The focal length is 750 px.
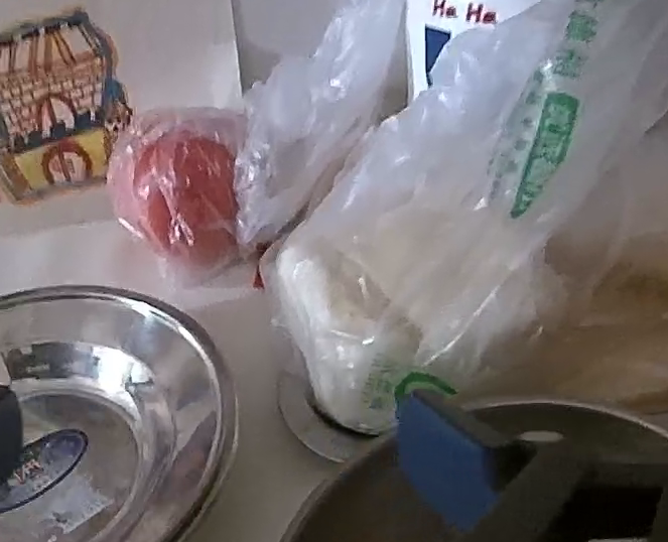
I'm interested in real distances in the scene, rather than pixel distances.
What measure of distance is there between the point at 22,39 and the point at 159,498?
0.832ft

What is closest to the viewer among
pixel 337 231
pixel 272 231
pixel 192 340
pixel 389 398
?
pixel 389 398

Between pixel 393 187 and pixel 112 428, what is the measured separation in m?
0.137

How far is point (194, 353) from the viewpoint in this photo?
0.879 ft

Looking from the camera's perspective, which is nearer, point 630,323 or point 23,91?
point 630,323

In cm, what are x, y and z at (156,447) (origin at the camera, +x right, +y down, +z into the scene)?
(-6.1, 6.3, 25.3)

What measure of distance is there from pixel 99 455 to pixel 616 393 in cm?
18.4

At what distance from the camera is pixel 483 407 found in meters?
0.209

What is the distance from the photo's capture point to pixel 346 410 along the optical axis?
240mm

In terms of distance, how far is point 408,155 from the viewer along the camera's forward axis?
0.251 meters

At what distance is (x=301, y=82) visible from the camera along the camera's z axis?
33.3cm

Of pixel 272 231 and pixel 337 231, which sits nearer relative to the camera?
pixel 337 231

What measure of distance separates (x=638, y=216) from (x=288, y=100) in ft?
0.558

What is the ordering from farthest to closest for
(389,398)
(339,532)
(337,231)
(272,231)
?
(272,231) > (337,231) > (389,398) > (339,532)

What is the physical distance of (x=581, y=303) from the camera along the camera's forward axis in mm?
221

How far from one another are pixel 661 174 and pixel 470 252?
79mm

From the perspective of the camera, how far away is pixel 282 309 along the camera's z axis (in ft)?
0.876

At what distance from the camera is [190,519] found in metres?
0.208

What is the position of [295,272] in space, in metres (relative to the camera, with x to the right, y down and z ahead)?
(-0.013, 0.001, 0.249)

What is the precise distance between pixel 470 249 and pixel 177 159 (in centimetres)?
15.6

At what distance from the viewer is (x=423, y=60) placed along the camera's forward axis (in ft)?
1.027

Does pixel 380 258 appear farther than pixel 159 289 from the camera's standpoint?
No

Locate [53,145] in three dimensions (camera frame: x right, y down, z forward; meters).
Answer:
(-0.152, -0.068, 0.381)
